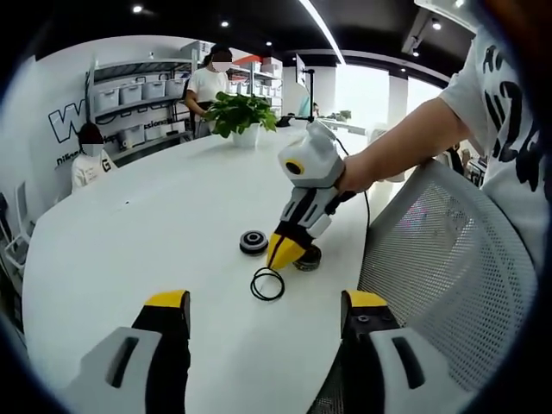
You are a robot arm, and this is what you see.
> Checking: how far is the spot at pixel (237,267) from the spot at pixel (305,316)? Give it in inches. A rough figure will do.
5
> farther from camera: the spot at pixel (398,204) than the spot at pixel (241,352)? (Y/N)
Y
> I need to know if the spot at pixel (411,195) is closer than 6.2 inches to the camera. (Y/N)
N
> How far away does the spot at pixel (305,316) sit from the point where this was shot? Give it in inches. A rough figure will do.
8
